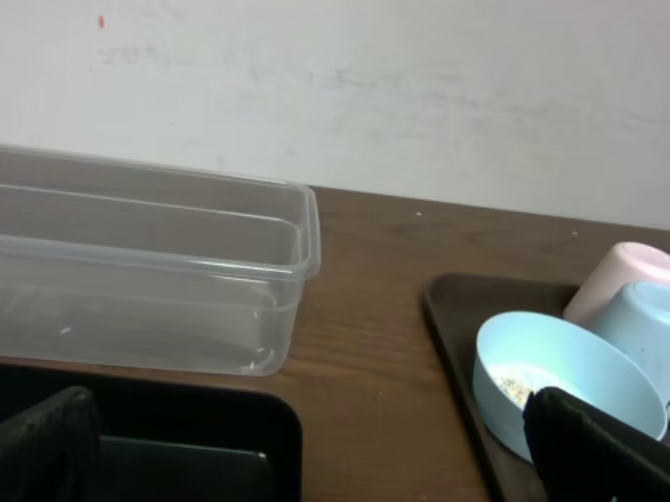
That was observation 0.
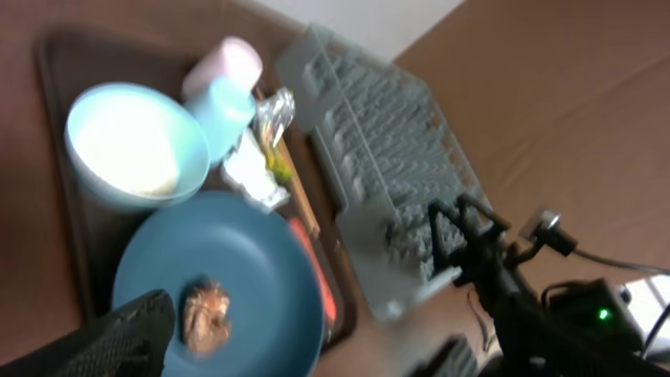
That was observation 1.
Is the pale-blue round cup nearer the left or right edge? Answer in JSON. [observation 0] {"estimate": "right"}
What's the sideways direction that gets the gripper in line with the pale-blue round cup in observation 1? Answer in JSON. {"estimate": "left"}
